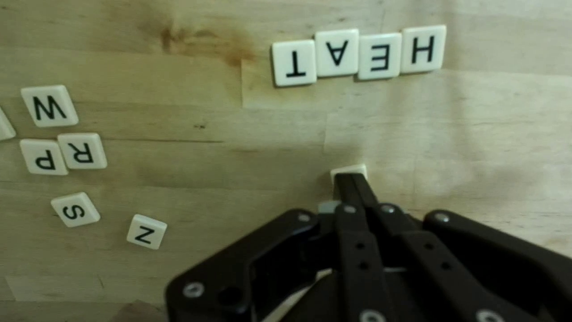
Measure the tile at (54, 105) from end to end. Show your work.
Physical size ≈ 2.0 cm
Endpoints: (27, 108), (73, 104)
Size in the image = √((73 − 27)² + (108 − 104)²) = 46 px
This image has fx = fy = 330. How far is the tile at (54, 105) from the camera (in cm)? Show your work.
Depth = focal length × physical size / size in the image = 330 × 2.0 / 46 = 14.3 cm
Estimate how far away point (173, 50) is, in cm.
14.4
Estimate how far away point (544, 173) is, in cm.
18.0
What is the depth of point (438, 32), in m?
0.142
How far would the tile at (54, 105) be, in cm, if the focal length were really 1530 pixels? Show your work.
Depth = focal length × physical size / size in the image = 1530 × 2.0 / 46 = 66.5 cm
